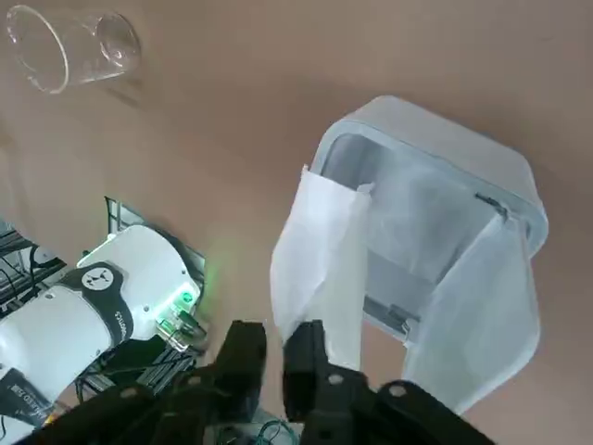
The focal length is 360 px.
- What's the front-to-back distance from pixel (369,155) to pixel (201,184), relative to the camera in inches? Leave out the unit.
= 5.2
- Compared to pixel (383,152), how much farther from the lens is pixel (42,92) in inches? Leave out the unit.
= 7.4
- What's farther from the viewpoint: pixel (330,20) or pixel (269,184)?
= pixel (269,184)
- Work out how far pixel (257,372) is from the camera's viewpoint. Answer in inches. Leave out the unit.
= 4.3
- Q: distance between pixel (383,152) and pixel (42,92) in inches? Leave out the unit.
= 20.3
